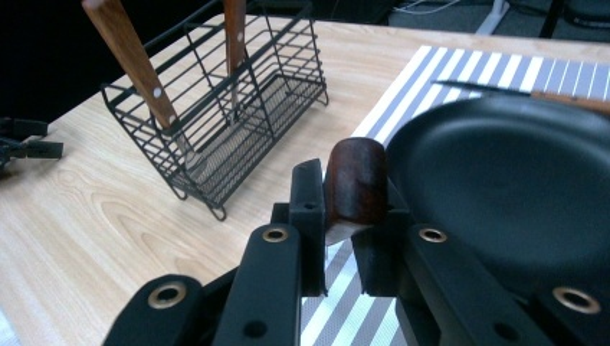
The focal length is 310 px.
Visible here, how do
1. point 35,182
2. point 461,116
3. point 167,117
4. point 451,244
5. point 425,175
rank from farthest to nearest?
point 35,182 → point 461,116 → point 425,175 → point 167,117 → point 451,244

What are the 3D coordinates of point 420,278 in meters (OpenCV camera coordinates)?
(0.024, 0.022, 0.064)

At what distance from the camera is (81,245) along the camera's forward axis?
332mm

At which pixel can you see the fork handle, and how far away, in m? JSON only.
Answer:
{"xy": [356, 179], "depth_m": 0.075}

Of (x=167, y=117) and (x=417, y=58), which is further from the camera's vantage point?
(x=417, y=58)

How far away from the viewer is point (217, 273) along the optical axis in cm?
27.8

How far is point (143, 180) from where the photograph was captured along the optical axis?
383 mm

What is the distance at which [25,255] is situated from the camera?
339 mm

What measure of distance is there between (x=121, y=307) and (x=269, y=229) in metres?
0.27

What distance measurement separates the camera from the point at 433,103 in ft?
1.21

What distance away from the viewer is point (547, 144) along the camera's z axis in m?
0.28

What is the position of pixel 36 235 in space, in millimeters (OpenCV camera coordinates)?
(-307, 72, 356)

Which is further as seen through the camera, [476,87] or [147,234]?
[476,87]

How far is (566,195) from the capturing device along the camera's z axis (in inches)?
9.89

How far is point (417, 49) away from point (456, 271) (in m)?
0.46

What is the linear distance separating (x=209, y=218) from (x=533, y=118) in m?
0.33

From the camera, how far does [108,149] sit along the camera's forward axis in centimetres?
44.5

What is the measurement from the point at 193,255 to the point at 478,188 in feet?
0.87
